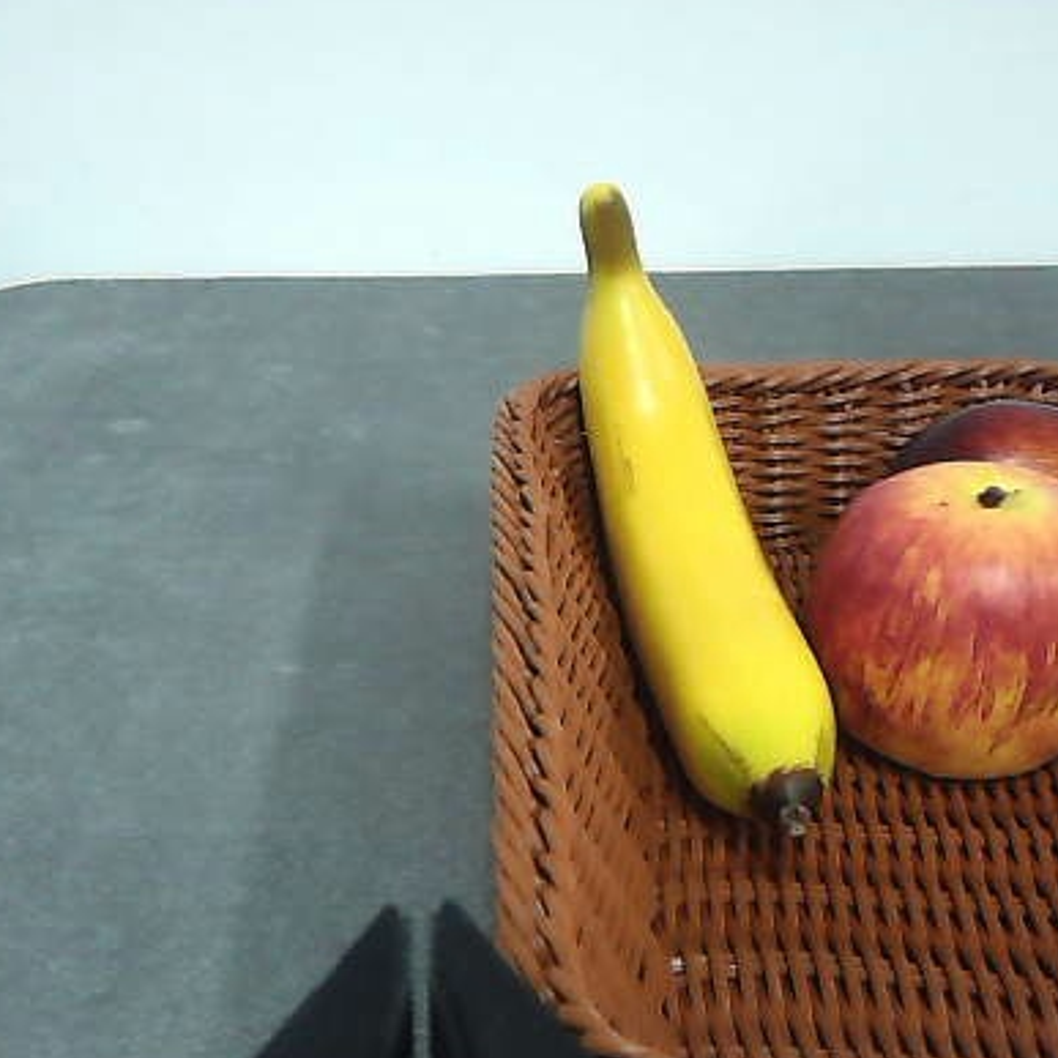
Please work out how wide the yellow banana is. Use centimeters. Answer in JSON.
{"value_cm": 3.7}
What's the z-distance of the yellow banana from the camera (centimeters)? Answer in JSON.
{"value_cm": 31.5}
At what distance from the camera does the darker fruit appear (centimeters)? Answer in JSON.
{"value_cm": 32.8}
